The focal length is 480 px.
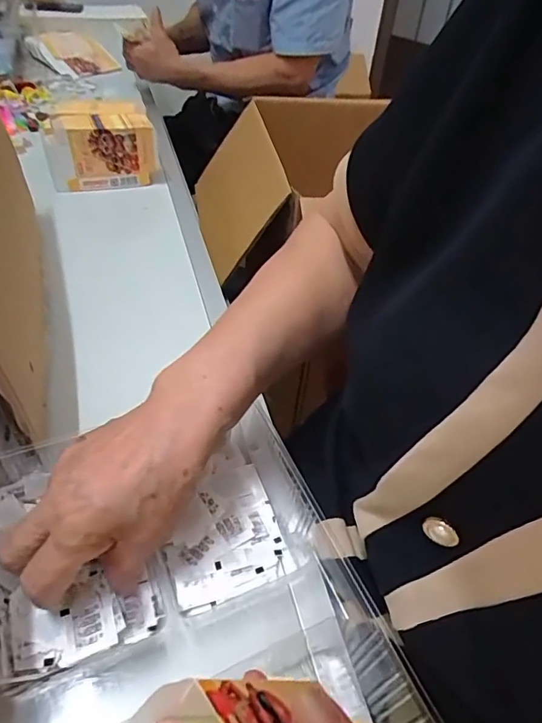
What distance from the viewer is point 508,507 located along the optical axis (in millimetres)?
199

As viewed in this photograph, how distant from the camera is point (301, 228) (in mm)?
392

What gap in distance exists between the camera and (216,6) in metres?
1.022

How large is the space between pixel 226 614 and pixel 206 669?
1.25 inches

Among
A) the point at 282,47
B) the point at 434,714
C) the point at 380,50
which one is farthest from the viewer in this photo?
the point at 380,50

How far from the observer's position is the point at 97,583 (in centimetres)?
29.9

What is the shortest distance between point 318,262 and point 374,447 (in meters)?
0.142

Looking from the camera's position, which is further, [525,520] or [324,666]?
[324,666]

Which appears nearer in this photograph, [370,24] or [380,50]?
[370,24]

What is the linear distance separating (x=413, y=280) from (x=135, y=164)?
59.7 cm

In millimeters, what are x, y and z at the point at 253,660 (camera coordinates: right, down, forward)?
(-11, 185, 297)

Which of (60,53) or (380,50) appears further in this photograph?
(380,50)

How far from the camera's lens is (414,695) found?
0.786 ft

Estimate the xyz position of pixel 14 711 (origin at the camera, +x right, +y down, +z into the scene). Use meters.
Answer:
(-0.126, 0.172, 0.236)

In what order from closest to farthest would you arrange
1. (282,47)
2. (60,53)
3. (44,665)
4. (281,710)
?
(281,710)
(44,665)
(282,47)
(60,53)

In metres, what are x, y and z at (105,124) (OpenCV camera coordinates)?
(-0.247, -0.353, 0.715)

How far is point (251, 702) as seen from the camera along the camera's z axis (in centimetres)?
17.3

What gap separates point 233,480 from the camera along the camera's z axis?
1.195 feet

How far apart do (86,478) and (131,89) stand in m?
1.045

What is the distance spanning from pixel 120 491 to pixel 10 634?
0.379ft

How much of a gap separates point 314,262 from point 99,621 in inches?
10.65

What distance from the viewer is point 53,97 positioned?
96.3 cm

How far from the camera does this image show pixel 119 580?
0.291 m
